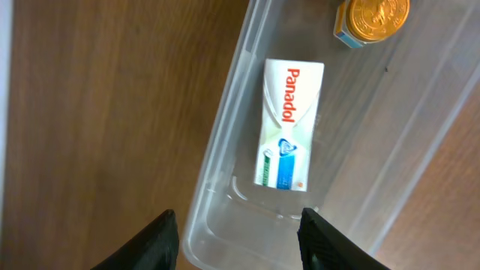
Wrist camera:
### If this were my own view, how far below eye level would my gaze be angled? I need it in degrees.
72°

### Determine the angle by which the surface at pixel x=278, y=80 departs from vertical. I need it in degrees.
87°

